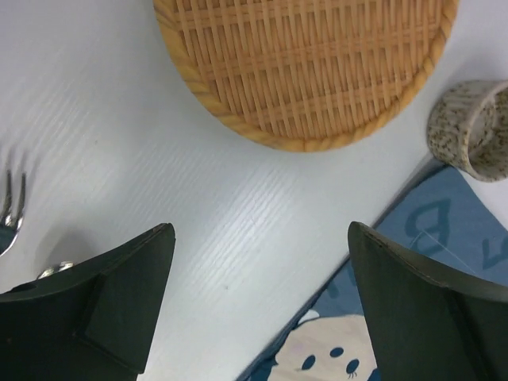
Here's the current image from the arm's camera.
Question: if the hand moves 6.1 inches straight ahead, does it still fall short of the speckled cup at (468, 127)
Answer: no

Question: Does the woven plate at (309, 63) lie closer than 2 inches to the tips of the claw?
Answer: no

Question: Should you shift left or right to be lined up with the speckled cup at (468, 127)? Use a full sentence.
Answer: The side of the gripper that the speckled cup at (468, 127) is on is the right.

Question: How much distance separates the camera from the fork at (8, 227)? Use a full sentence.
Answer: The fork at (8, 227) appears at a camera distance of 7.3 inches.

Question: Is the blue placemat at (444, 238) less than 4.7 inches away from the gripper tips or not?
Answer: no

